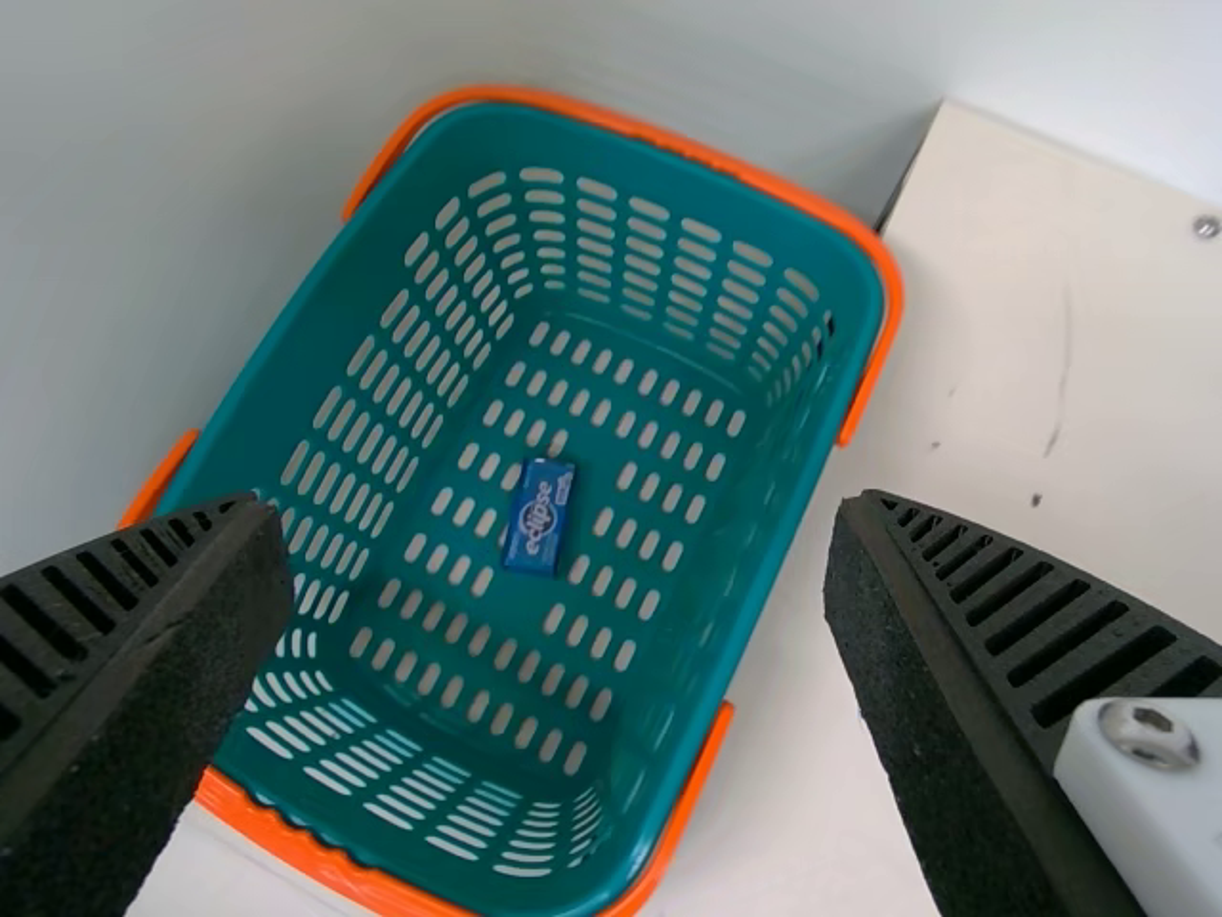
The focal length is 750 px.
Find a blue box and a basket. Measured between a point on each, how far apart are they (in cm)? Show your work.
Blue box: at (541, 501), depth ~ 50.5 cm
Basket: at (554, 277), depth ~ 53.8 cm
Offset in the image plane ~ 15.9 cm
Depth offset = 53.8 - 50.5 = 3.3 cm
Straight-line distance = sqrt(offset in the image plane**2 + depth offset**2) = sqrt(15.9**2 + 3.3**2) = 16.2 cm
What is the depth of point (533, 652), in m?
0.499
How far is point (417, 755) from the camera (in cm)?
44.1
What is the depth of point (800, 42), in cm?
46.8
